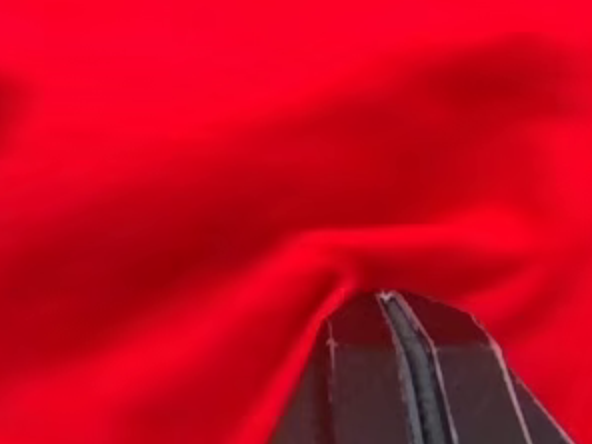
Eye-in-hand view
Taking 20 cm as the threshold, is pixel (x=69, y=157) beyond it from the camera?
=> Nope.
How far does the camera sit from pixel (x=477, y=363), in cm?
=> 7.2 cm.
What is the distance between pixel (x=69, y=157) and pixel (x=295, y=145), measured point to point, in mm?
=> 25 mm.
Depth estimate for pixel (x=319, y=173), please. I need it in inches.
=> 3.6 in.
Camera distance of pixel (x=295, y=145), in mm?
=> 92 mm.
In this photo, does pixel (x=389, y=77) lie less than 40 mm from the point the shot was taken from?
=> Nope.
